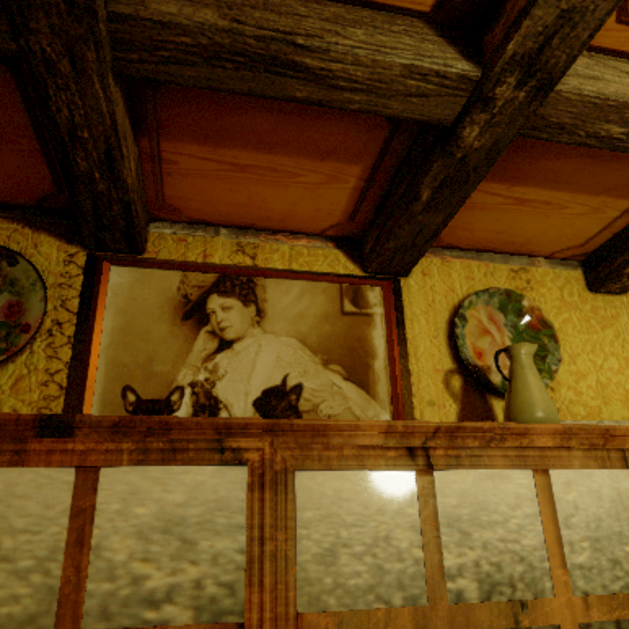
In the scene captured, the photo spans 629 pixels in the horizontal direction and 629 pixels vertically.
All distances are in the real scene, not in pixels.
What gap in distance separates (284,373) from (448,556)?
0.70 meters

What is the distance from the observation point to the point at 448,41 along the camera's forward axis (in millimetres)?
1029

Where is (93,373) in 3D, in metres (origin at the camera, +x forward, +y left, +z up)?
(1.37, 0.58, -0.16)

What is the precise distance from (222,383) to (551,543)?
0.89 meters

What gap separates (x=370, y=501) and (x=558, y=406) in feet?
3.19

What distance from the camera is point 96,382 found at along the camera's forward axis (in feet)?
4.51

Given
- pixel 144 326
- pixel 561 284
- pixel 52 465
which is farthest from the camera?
pixel 561 284

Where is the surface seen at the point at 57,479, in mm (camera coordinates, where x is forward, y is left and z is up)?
(827, 410, -267)

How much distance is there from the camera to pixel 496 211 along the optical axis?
162 cm

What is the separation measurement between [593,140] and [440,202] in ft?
1.20

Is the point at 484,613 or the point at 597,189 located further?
the point at 597,189

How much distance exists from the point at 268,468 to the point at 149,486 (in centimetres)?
19

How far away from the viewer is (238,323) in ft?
5.01

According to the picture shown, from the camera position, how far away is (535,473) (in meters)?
1.04

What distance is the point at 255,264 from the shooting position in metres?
1.63

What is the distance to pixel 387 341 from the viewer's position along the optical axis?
1602 millimetres

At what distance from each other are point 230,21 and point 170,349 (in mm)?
841

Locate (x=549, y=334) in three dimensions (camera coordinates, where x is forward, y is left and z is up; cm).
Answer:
(171, -78, -7)

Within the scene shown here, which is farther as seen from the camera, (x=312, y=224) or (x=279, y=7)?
(x=312, y=224)

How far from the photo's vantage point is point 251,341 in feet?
4.97

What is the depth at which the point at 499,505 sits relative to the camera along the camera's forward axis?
1.00 m

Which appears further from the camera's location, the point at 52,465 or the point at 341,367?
the point at 341,367

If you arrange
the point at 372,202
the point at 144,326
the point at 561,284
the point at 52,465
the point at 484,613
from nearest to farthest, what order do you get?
the point at 52,465 < the point at 484,613 < the point at 144,326 < the point at 372,202 < the point at 561,284
